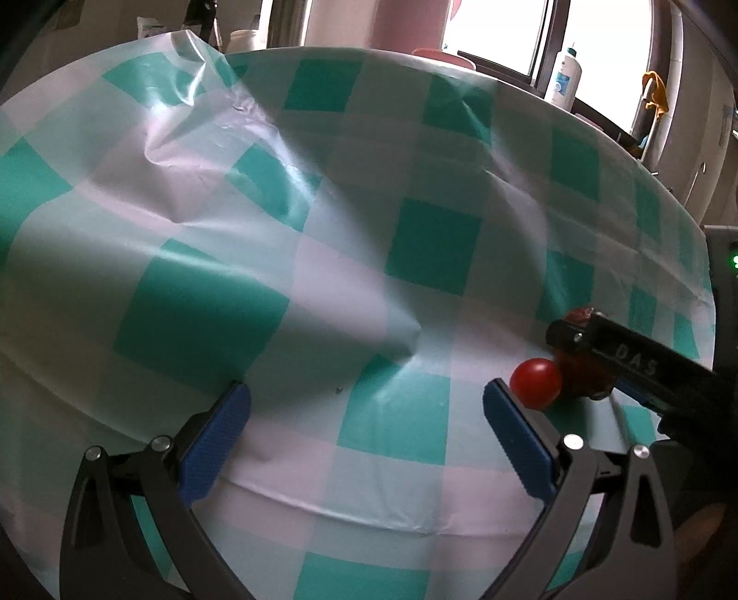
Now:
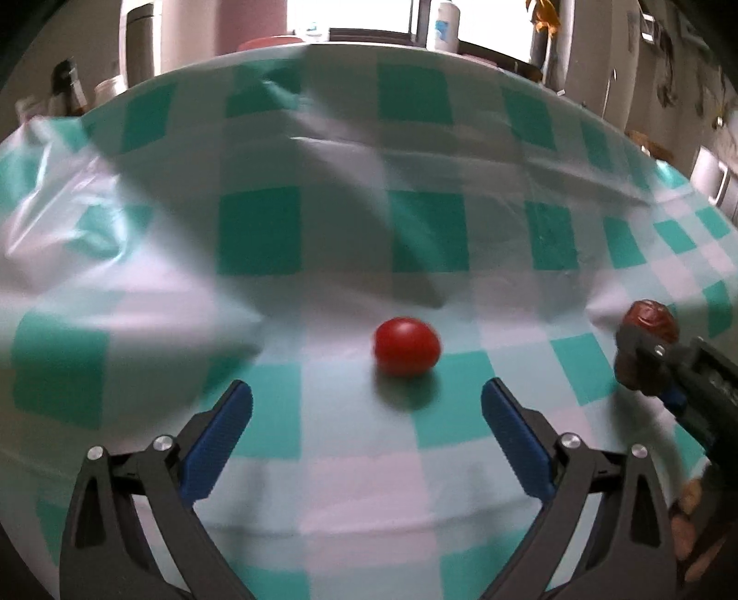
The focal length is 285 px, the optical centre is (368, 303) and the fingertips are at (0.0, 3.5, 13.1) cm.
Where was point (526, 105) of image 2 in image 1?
[648, 199]
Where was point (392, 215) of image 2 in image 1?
[546, 270]
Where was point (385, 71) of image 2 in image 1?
[557, 135]
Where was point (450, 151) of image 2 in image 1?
[593, 226]
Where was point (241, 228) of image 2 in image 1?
[419, 236]
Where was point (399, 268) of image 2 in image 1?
[540, 317]
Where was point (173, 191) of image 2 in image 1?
[349, 173]
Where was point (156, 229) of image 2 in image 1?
[326, 204]
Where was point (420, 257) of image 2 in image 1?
[555, 312]
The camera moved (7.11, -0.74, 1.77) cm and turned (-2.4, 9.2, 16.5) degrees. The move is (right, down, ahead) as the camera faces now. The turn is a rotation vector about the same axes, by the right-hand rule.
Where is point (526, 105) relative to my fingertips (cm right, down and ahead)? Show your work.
Same point in image 1: (648, 199)
Lens distortion: too large to triangulate
Estimated depth ≈ 18.5 cm
Right of the camera ≈ 14.7 cm
Down from the camera ≈ -18.3 cm
Offset = (right, down, depth) - fingertips = (14.7, -18.3, 18.5) - (0.0, 3.5, 13.1) = (14.7, -21.8, 5.4) cm
Would closing now pinch that exact spot? no
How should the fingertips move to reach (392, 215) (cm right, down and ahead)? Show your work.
Same point in image 1: (546, 270)
Lens distortion: too large to triangulate
Estimated depth ≈ 17.8 cm
Right of the camera ≈ 1.6 cm
Down from the camera ≈ -5.7 cm
Offset = (right, down, depth) - fingertips = (1.6, -5.7, 17.8) - (0.0, 3.5, 13.1) = (1.6, -9.2, 4.7) cm
Would closing now pinch that exact spot? no
